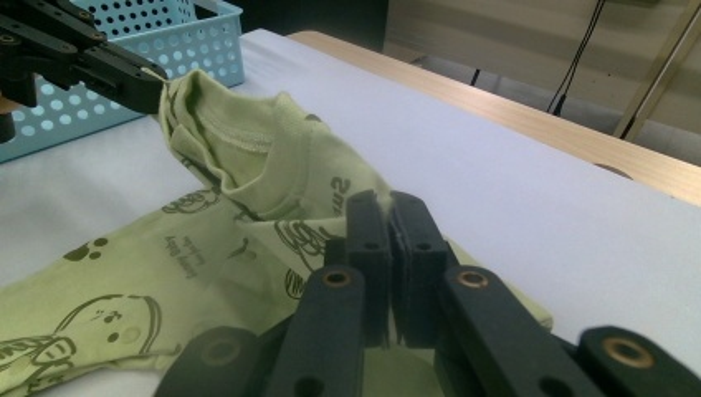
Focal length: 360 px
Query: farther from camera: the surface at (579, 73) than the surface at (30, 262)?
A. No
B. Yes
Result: B.
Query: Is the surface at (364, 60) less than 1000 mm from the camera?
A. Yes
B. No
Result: A.
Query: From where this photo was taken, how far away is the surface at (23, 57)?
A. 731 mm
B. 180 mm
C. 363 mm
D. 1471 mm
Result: B.
